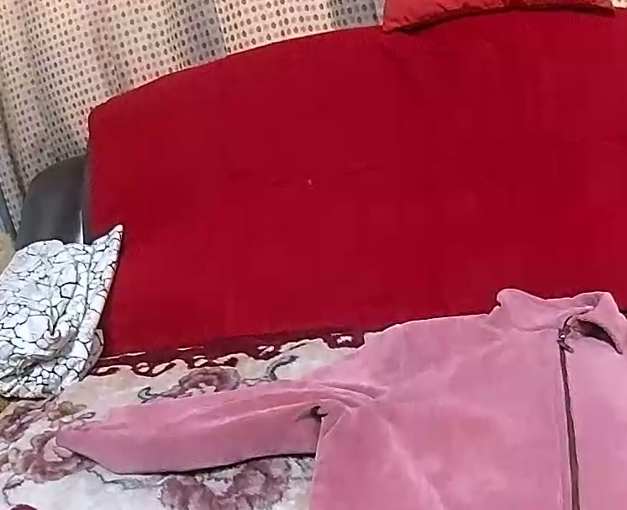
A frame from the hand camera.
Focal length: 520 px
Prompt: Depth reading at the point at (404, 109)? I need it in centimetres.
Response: Approx. 80.3 cm.

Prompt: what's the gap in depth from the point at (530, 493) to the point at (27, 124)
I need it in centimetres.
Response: Approx. 90.2 cm.

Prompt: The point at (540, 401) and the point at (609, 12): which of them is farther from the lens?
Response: The point at (609, 12).

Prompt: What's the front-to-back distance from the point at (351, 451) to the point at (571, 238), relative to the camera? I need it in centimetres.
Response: Approx. 27.2 cm.

